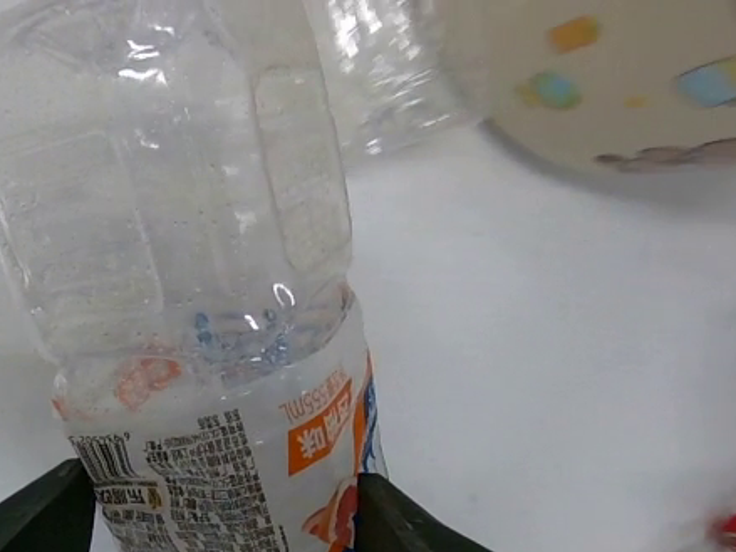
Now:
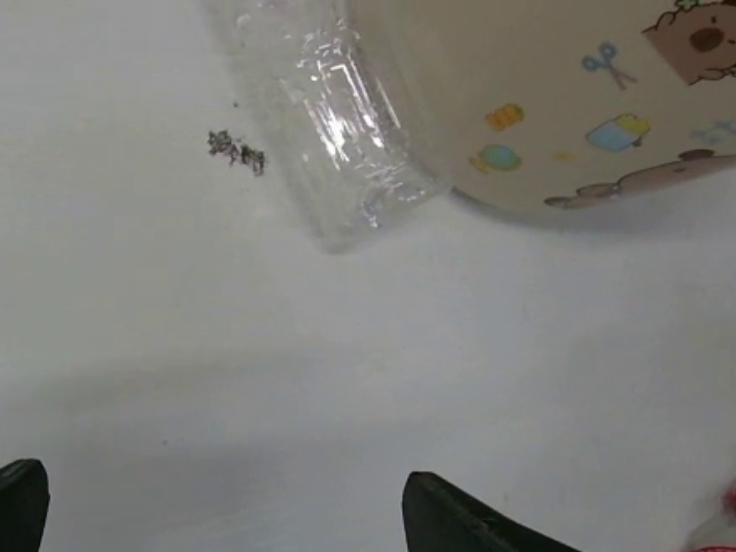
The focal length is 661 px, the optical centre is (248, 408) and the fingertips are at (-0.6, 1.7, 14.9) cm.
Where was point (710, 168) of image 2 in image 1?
out of view
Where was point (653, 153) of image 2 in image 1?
out of view
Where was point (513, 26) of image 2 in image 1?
out of view
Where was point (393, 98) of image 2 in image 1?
out of view
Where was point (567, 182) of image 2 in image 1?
[632, 137]
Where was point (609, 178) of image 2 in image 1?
[687, 142]
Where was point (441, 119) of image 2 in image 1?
[488, 25]
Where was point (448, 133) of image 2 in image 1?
[496, 45]
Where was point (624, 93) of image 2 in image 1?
out of view
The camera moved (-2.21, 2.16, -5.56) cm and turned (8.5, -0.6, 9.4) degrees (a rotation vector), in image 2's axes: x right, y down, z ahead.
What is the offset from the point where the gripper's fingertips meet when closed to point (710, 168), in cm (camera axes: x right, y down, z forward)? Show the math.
Match in image 1: out of view, so can't triangulate
Estimated depth ≈ 26.8 cm
Right of the camera ≈ 19.0 cm
Down from the camera ≈ -9.9 cm
Offset = (right, down, depth) − fingertips = (19.0, -9.9, 26.8) − (-0.6, 1.7, 14.9) = (19.6, -11.6, 11.9) cm
Is that point where the fingertips would close? no
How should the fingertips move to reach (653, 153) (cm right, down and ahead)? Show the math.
Match in image 1: out of view, so can't triangulate
Estimated depth ≈ 26.0 cm
Right of the camera ≈ 16.2 cm
Down from the camera ≈ -10.2 cm
Offset = (right, down, depth) − fingertips = (16.2, -10.2, 26.0) − (-0.6, 1.7, 14.9) = (16.8, -11.9, 11.1) cm
Is that point where the fingertips would close? no
